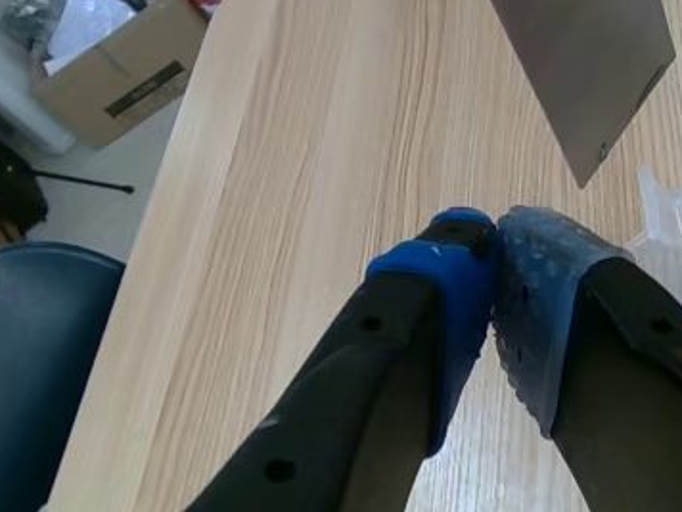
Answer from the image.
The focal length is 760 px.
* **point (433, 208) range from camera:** 434 millimetres
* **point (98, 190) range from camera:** 2062 millimetres
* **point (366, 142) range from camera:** 494 millimetres
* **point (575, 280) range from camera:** 106 millimetres
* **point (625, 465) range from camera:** 95 millimetres
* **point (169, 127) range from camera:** 2069 millimetres
